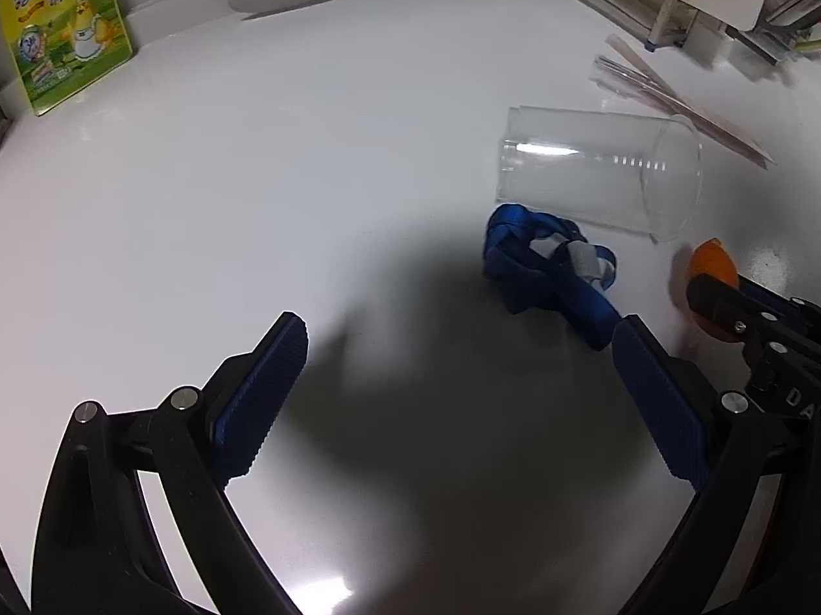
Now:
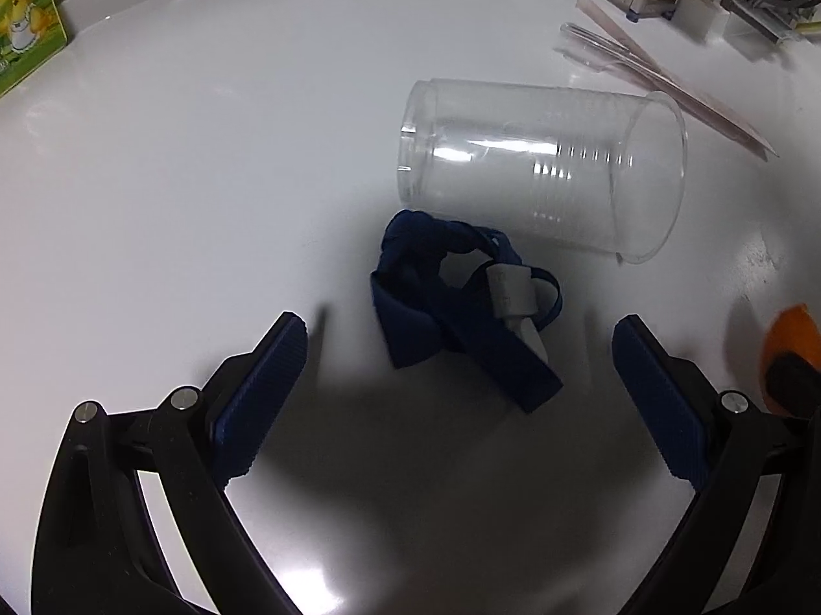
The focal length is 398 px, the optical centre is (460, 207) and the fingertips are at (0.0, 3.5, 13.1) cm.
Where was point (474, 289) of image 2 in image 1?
[560, 257]
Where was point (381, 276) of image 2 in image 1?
[497, 250]
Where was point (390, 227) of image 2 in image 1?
[494, 216]
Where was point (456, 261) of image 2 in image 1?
[542, 241]
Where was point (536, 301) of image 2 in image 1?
[601, 268]
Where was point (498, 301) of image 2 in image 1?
[577, 265]
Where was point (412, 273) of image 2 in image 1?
[515, 248]
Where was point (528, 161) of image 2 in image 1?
[579, 168]
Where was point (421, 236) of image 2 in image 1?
[518, 223]
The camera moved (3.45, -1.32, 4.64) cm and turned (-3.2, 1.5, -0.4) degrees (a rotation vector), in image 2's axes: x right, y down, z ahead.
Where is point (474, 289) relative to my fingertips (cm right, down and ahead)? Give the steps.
In image 1: (560, 257)
Lens distortion: small
Corrected for the turn = (560, 257) rotated by (3.2, -1.5, 0.4) degrees = (548, 235)
Disparity in x = 548 - 474 = 74 px
Pixels from centre = 548 - 460 = 88 px
Depth = (focal length · move right - pixels from centre · move ahead) / disparity = (398 · 3.45 - 88 · 4.64) / 74 = (1373.1 - 408.32) / 74 = 964.78 / 74 = 13.0 cm
Right of the camera = (x - centre x) · depth / focal length = (474 - 460) · 13.0 / 398 = 0.5 cm
Down from the camera = (y - centre y) · depth / focal length = (289 - 207) · 13.0 / 398 = 2.7 cm
Offset = (right, down, depth) - fingertips = (0.5, 2.7, 13.0) - (0.0, 3.5, 13.1) = (0.5, -0.8, -0.1) cm
Between the fingers? yes
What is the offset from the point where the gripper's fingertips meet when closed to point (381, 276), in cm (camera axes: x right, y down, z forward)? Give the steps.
In image 1: (497, 250)
Lens distortion: small
Corrected for the turn = (497, 250) rotated by (3.2, -1.5, 0.4) degrees = (486, 228)
Disparity in x = 486 - 381 = 105 px
Pixels from centre = 486 - 460 = 26 px
Depth = (focal length · move right - pixels from centre · move ahead) / disparity = (398 · 3.45 - 26 · 4.64) / 105 = (1373.1 - 120.64) / 105 = 1252.46 / 105 = 11.9 cm
Right of the camera = (x - centre x) · depth / focal length = (381 - 460) · 11.9 / 398 = -2.4 cm
Down from the camera = (y - centre y) · depth / focal length = (276 - 207) · 11.9 / 398 = 2.1 cm
Offset = (right, down, depth) - fingertips = (-2.4, 2.1, 11.9) - (0.0, 3.5, 13.1) = (-2.4, -1.4, -1.2) cm
Between the fingers? maybe
